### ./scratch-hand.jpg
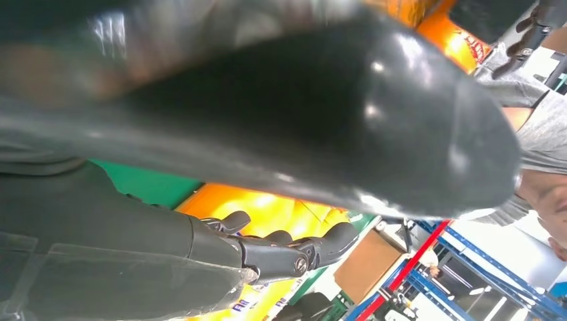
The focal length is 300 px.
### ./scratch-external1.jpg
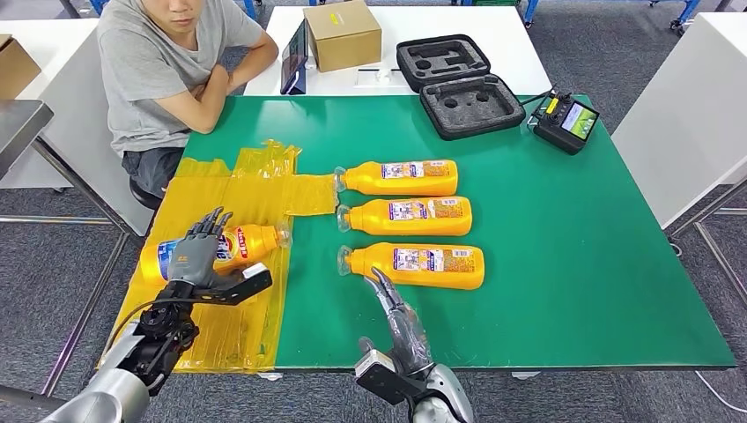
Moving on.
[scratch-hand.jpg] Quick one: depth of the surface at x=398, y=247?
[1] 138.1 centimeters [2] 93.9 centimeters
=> 2
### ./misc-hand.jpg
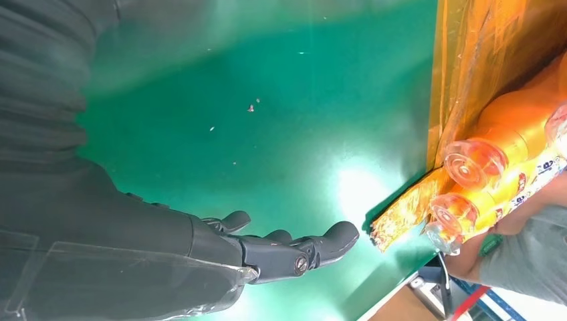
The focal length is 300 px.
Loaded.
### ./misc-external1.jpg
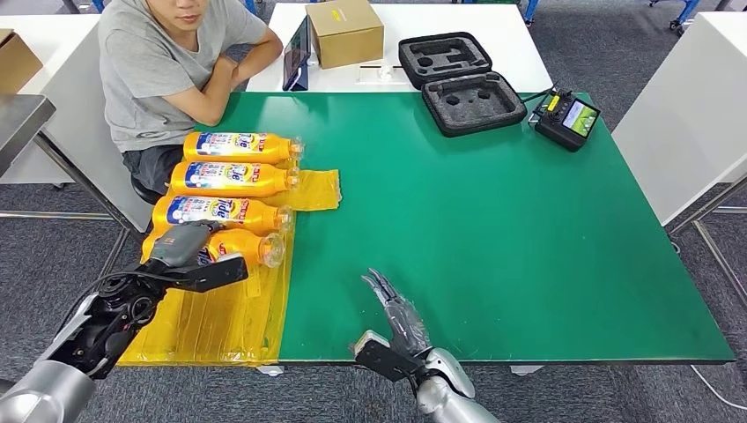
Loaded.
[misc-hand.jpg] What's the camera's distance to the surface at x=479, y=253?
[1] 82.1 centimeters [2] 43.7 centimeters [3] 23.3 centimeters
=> 1
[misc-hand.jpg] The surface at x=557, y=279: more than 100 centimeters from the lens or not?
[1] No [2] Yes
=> 1
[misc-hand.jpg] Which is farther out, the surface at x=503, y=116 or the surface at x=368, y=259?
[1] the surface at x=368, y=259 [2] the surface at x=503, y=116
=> 1
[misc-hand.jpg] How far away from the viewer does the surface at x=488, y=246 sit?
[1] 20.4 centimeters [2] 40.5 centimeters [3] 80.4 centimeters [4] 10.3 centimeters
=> 3
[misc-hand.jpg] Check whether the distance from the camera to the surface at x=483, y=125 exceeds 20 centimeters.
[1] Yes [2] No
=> 1
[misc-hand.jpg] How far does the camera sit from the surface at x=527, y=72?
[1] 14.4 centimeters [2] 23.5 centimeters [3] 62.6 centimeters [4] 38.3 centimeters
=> 4
